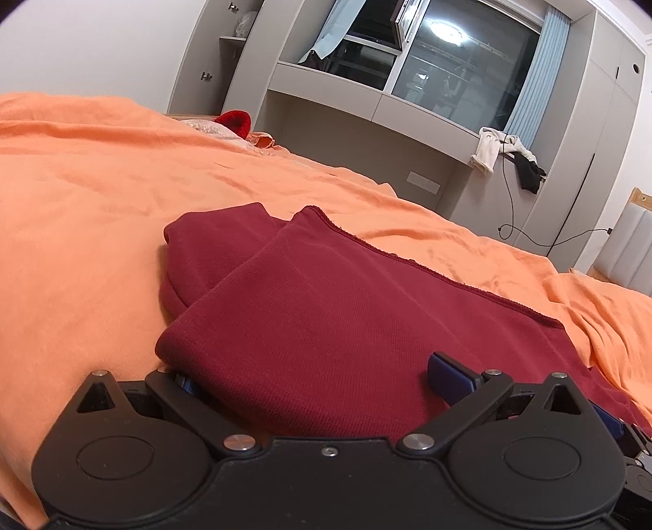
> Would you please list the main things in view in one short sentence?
There is a dark red piece of fabric on an orange bed cover, with a black gripper, a window, curtains, cabinets, a cable and part of a chair in view.
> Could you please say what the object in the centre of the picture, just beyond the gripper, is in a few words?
A folded dark red garment
> The surface at (388, 65) — depth (feet)? Digits only.
6.3
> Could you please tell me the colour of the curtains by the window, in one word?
Blue
